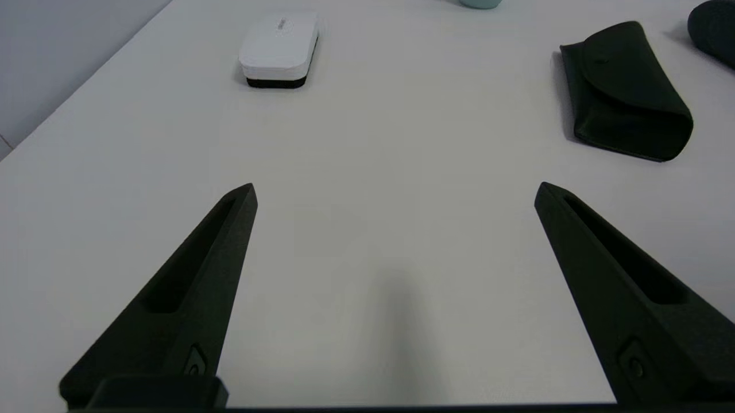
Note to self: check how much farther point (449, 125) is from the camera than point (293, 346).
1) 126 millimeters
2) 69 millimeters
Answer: 1)
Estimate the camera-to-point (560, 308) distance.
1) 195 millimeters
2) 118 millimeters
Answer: 1)
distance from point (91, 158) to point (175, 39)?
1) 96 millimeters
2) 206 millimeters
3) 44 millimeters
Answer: 2)
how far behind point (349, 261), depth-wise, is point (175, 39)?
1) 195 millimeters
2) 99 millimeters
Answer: 1)
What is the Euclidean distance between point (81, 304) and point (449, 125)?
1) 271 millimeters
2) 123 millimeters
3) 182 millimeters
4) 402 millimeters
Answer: 1)
